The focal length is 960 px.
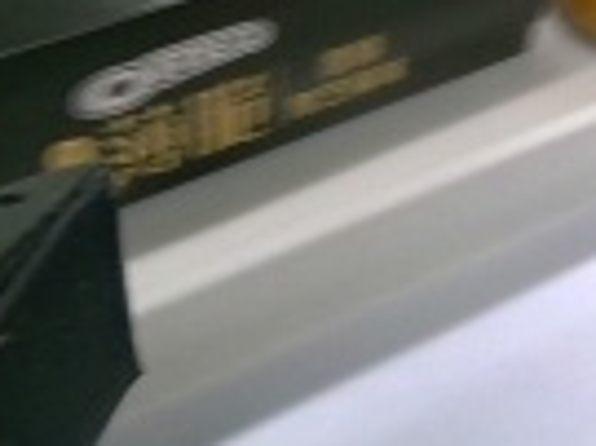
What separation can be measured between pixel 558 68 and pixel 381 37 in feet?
0.21

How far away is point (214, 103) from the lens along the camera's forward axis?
22.0cm

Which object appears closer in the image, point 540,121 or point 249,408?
point 249,408

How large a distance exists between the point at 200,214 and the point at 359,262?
5.3 cm

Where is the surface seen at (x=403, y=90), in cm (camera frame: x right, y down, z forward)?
(2.8, -3.5, 25.0)

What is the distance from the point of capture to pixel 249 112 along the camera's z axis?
0.23 metres

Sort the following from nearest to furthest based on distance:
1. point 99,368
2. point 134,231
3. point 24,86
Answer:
point 99,368 < point 24,86 < point 134,231

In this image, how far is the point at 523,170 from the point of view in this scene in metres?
0.20

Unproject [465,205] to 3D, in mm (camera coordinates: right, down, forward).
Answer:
(35, -4, 198)

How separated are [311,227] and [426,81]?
3.41 inches

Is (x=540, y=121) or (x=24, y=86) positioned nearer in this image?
(x=24, y=86)

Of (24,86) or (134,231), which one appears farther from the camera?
(134,231)

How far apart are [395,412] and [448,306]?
0.03 m

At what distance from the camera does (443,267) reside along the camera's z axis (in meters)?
0.22

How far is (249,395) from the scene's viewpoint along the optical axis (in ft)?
0.66

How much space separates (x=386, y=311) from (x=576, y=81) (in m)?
0.10

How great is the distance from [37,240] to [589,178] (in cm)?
16.2

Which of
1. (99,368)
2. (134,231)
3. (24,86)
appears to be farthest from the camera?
(134,231)

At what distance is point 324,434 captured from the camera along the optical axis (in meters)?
0.20

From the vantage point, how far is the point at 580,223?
0.755 feet

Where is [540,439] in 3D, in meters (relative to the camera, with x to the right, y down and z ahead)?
(0.050, 0.044, 0.196)

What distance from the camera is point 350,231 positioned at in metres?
0.18

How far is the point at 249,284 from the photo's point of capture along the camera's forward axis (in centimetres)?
18.4
